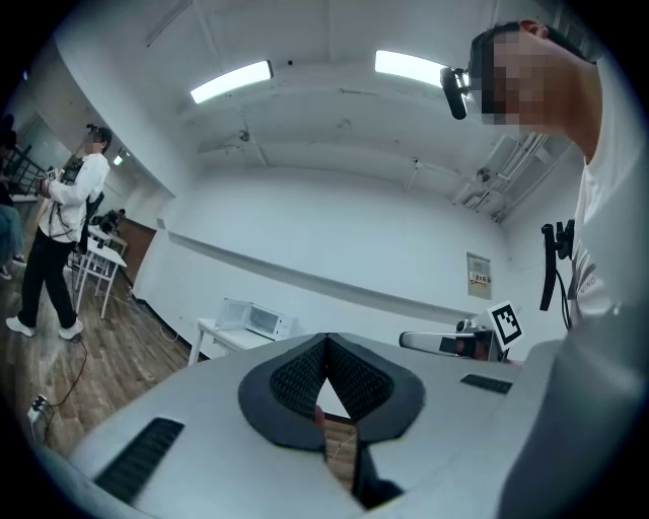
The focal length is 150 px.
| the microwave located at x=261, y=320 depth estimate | 1.51 m. |
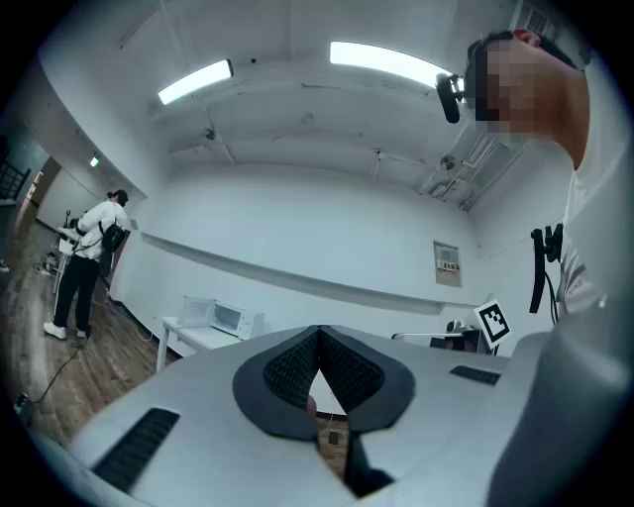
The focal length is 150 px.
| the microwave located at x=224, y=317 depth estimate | 1.38 m. |
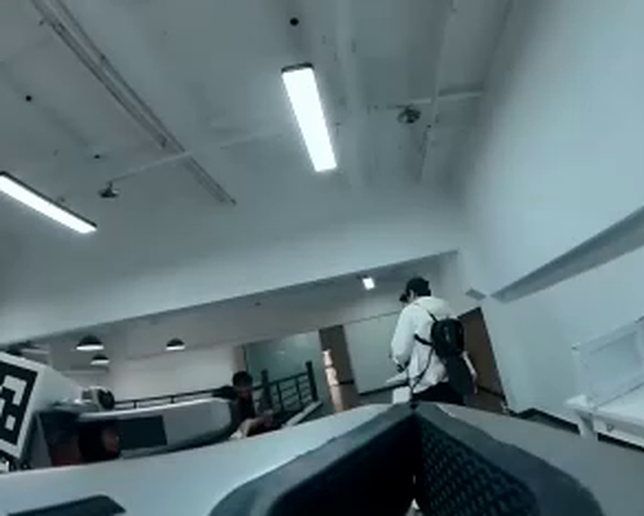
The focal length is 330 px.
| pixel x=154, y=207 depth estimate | 4.63 m. |
